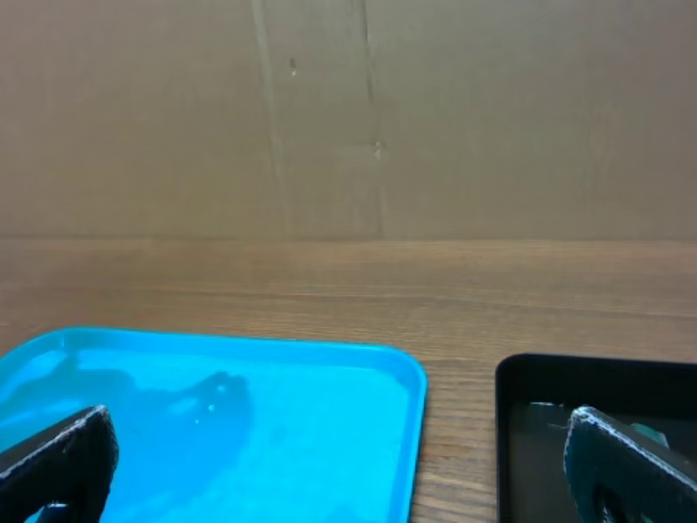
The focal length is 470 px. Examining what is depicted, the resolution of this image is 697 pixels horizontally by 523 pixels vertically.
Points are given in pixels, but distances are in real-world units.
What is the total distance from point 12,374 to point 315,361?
30.1cm

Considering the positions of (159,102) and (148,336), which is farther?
(159,102)

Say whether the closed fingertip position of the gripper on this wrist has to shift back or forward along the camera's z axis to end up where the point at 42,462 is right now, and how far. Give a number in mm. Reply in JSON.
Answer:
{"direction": "back", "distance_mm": 21}

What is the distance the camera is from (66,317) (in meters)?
0.551

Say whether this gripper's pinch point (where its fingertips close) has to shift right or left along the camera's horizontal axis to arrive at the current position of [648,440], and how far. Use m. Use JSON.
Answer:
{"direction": "right", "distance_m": 0.051}

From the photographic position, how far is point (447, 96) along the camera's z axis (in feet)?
1.832

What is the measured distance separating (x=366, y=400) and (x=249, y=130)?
0.430 m

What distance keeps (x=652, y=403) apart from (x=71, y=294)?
0.639 meters

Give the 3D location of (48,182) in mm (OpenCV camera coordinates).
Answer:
(-514, -136, 789)

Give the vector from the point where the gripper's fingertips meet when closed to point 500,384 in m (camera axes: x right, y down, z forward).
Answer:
(0.104, 0.048, 0.224)

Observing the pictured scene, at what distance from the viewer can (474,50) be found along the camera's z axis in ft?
1.741

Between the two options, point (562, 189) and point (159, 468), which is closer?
point (159, 468)

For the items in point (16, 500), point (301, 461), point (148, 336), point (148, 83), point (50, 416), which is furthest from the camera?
point (148, 83)

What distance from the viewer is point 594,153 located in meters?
0.540

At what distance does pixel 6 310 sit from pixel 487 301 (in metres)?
0.586

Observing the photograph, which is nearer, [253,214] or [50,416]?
[50,416]

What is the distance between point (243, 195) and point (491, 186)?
34.9cm

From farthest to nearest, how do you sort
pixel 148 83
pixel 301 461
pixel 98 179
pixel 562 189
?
pixel 98 179, pixel 148 83, pixel 562 189, pixel 301 461

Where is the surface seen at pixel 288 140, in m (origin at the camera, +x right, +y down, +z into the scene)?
(-0.082, -0.164, 0.637)

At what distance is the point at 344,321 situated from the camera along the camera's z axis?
477 mm

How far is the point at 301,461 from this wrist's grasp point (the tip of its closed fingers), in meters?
0.249

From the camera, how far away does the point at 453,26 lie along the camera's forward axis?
526 millimetres

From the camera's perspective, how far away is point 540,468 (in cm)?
29.4

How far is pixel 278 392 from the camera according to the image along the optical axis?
385 millimetres

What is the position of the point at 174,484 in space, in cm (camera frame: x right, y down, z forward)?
(-11.6, 14.9, 31.2)

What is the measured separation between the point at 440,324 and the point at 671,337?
19.1cm

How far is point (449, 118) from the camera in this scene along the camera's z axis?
0.568 metres
